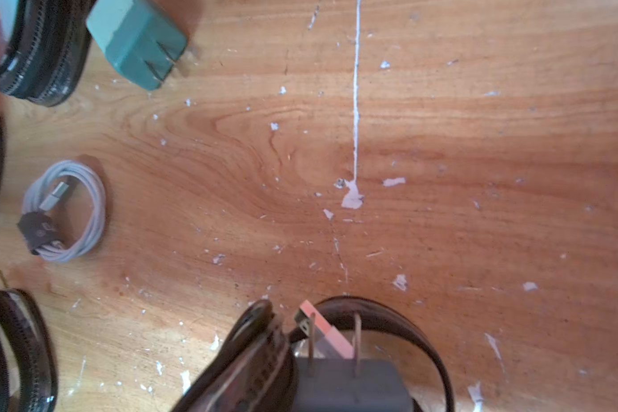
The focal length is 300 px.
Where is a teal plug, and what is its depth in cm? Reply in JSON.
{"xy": [139, 37], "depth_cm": 16.4}
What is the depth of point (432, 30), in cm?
13.5
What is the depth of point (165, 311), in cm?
18.1
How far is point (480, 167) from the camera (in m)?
0.126
